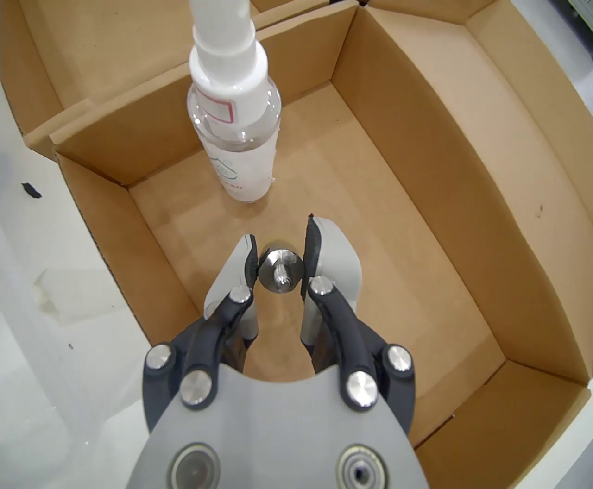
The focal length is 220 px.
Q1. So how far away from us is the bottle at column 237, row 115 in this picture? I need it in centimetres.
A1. About 8.2 centimetres from the camera.

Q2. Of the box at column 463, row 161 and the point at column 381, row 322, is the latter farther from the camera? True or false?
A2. true

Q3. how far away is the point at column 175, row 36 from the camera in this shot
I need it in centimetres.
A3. Looks like 19.3 centimetres.

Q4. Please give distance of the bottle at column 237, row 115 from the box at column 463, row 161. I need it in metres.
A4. 0.149 metres or so.

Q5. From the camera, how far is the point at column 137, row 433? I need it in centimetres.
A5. It's roughly 15.6 centimetres from the lens.

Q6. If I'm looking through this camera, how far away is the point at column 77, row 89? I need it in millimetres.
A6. 179 millimetres.

